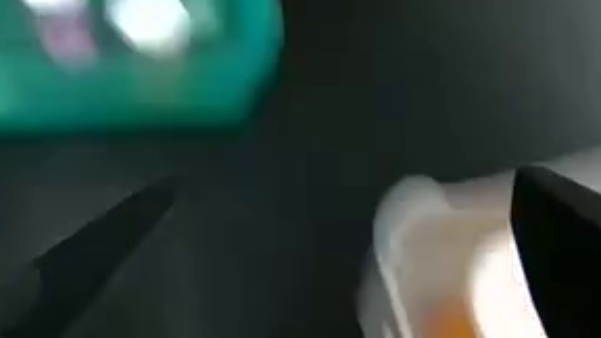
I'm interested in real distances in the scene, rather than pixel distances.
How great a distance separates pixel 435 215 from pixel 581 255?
0.212 metres

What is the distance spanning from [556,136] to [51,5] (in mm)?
236

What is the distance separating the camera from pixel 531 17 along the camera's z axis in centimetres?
34.3

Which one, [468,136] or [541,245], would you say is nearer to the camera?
[541,245]

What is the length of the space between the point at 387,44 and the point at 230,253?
4.99 inches

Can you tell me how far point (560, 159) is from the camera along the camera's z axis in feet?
1.033

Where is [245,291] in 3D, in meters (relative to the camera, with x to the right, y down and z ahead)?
(-0.022, 0.048, 0.281)

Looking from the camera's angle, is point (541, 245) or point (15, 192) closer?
point (541, 245)

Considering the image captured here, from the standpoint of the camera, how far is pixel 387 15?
0.334 metres

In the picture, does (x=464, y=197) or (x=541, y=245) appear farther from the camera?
(x=464, y=197)

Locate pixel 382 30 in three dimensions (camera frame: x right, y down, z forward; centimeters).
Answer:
(4.1, -6.9, 33.1)

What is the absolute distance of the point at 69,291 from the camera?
0.069m

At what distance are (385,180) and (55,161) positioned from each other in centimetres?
14.3

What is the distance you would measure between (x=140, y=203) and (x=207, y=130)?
21.3 cm

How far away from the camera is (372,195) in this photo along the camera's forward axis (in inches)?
11.77

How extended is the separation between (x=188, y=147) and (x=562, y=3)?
0.208m

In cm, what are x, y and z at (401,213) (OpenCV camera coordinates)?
(4.4, 1.9, 29.7)

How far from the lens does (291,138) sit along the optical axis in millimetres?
306

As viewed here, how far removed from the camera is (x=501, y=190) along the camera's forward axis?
1.001 feet

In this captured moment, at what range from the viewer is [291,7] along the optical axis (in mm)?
330

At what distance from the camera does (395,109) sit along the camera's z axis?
316 mm
